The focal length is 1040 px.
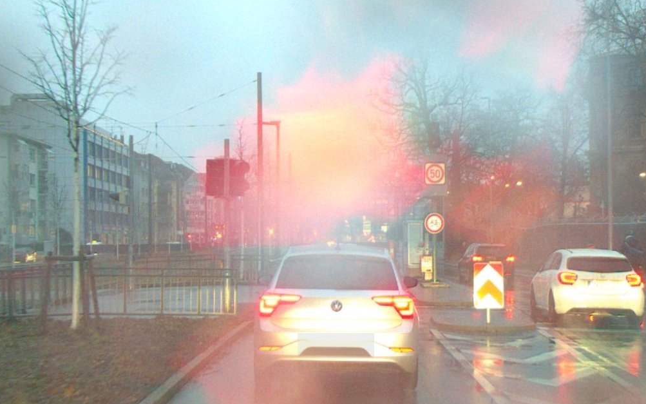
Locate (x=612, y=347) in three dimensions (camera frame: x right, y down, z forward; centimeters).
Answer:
(539, 259, 1911)

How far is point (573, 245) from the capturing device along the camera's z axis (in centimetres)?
1804

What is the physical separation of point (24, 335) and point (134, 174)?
14502 mm

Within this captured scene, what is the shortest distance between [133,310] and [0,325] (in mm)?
2412

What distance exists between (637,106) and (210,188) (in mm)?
8907

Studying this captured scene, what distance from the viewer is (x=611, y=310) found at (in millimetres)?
19295

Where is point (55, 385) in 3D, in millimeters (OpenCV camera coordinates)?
(-2595, 1702, 10176)

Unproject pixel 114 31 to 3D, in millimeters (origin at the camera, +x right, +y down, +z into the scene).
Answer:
(-3373, -2632, 17126)

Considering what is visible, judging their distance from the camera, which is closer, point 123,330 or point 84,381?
point 84,381

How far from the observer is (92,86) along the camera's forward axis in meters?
16.8

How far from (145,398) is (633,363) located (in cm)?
1253

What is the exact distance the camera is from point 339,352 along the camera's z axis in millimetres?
9813

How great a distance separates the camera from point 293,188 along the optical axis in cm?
993

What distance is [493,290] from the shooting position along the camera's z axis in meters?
18.2

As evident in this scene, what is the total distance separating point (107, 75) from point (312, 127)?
51.3 ft

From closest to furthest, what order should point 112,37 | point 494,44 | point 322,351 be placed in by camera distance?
point 322,351, point 112,37, point 494,44

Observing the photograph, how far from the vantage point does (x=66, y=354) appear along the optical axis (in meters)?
13.0

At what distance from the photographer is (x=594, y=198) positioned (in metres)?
18.0

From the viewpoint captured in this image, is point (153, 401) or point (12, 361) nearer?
point (153, 401)

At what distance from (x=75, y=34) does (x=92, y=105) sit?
4.00 feet

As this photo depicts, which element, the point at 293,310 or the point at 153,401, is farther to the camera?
the point at 293,310

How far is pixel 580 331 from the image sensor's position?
17.9 m

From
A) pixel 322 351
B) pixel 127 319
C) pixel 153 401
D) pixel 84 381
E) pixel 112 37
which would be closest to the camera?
pixel 153 401
